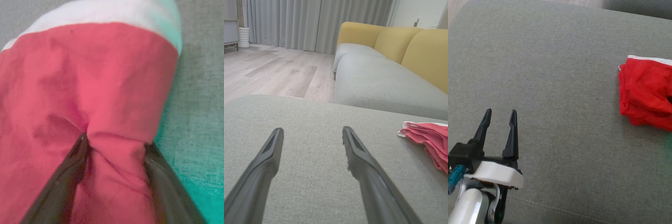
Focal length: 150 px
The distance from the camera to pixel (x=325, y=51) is 12 feet.
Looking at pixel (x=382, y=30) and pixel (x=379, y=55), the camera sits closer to pixel (x=379, y=55).
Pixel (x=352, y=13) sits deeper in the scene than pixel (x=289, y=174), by 10 feet.
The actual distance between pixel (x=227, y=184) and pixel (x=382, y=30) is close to 9 feet.
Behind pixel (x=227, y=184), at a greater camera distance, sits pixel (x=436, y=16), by 5 feet.
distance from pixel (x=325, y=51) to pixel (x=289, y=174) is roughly 12 feet
